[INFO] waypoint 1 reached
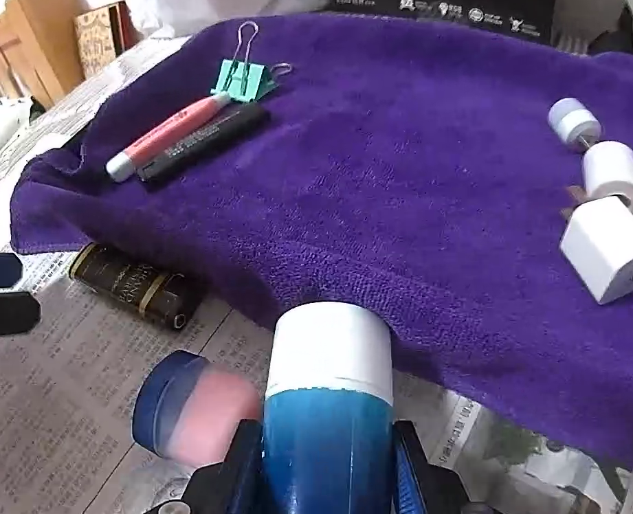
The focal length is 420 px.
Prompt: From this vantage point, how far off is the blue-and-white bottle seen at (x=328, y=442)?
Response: It's 3.5 inches away.

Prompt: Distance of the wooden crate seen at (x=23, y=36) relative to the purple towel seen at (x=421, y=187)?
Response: Roughly 36.9 inches.

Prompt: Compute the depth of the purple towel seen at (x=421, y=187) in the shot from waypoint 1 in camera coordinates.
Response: 7.2 inches from the camera.

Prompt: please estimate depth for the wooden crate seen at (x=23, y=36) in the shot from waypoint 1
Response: I'd say 25.7 inches.

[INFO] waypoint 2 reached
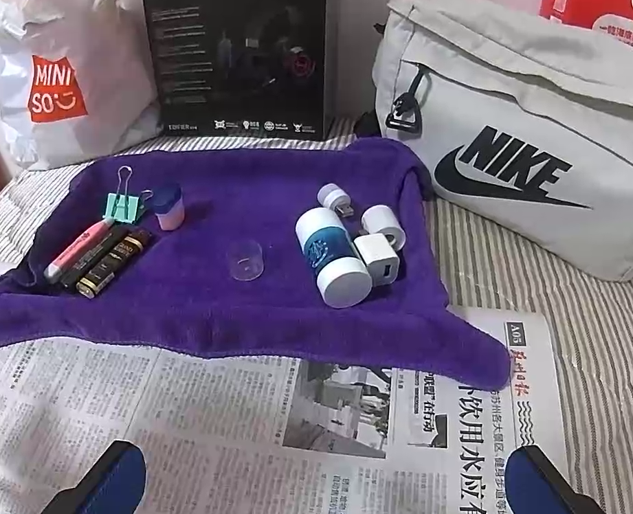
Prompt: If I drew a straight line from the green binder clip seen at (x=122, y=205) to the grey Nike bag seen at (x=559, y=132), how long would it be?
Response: Close to 15.5 inches.

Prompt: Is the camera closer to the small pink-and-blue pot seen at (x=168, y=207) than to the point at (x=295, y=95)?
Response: yes

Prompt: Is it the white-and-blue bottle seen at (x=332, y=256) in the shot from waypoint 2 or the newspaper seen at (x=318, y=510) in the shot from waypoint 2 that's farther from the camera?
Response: My answer is the white-and-blue bottle.

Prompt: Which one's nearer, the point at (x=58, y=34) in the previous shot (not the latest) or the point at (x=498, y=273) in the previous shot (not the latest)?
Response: the point at (x=498, y=273) in the previous shot (not the latest)

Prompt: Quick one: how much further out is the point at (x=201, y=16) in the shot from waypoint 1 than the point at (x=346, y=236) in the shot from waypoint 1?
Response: Looks like 7.7 inches.

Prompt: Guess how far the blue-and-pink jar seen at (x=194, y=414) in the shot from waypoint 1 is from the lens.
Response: The depth is 4.6 inches.

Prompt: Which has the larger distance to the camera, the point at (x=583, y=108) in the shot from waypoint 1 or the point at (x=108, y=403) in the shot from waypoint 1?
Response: Probably the point at (x=583, y=108) in the shot from waypoint 1.

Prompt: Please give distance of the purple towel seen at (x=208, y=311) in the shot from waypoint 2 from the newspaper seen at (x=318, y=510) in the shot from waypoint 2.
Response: Roughly 5.3 inches.

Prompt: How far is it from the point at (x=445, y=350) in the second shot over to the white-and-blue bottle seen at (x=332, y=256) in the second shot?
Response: roughly 3.8 inches

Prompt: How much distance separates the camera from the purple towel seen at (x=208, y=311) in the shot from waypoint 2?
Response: It's 9.9 inches away.

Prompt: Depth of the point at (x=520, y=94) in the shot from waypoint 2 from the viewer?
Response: Maybe 12.4 inches.

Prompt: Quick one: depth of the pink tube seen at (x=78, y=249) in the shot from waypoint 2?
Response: Approximately 13.2 inches.

